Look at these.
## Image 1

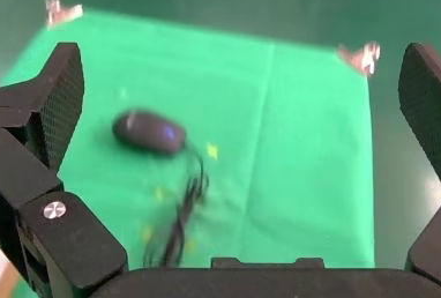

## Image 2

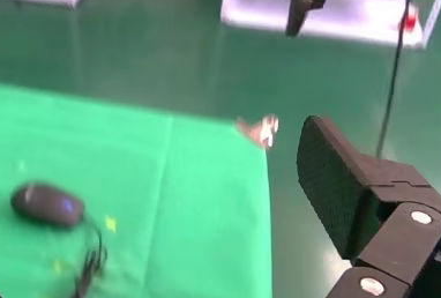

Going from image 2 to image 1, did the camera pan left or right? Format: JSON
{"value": "left"}
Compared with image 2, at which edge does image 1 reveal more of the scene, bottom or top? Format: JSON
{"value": "bottom"}
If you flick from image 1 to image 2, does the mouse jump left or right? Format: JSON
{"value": "left"}
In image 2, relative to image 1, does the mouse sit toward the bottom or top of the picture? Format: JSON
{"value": "bottom"}
